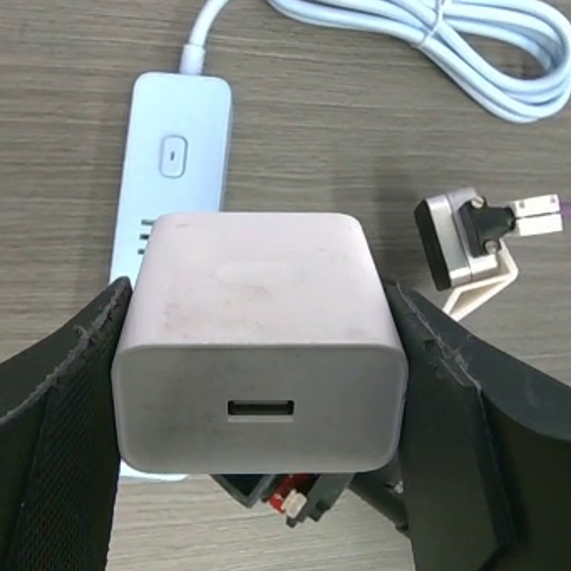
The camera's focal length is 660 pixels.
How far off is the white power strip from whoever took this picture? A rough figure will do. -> Roughly 29 centimetres from the viewpoint.
